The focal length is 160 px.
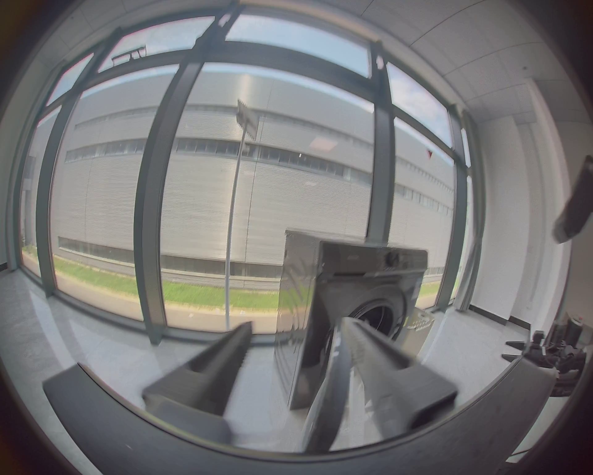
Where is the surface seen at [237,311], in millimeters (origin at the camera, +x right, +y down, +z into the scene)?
(-388, 505, 1001)

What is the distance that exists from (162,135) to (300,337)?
1201mm

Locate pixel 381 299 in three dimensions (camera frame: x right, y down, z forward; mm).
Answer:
(346, 249, 570)

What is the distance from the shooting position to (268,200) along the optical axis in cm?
96.8

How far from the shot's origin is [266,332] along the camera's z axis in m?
1.06

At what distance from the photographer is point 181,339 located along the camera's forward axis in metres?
0.84

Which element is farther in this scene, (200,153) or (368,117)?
(368,117)

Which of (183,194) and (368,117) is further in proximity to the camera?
(368,117)

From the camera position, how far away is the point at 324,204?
106.3 cm

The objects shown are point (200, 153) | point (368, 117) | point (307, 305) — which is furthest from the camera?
point (368, 117)

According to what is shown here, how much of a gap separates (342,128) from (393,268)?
105.5 centimetres

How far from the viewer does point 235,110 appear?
0.85m

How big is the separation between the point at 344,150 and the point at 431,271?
5.361 ft

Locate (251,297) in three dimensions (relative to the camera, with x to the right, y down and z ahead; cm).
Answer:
(-28.6, 40.2, 101.5)

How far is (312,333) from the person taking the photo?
0.49 m

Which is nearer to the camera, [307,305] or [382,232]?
[307,305]

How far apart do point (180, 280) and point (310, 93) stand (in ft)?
5.24

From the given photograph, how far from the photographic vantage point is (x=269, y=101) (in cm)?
88.8

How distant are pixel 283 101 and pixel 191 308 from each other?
1552mm

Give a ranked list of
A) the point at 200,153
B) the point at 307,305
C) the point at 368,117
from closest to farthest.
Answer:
the point at 307,305, the point at 200,153, the point at 368,117

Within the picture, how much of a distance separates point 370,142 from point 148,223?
163.2cm

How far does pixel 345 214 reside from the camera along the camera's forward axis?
1.11 m

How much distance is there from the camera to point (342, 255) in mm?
468
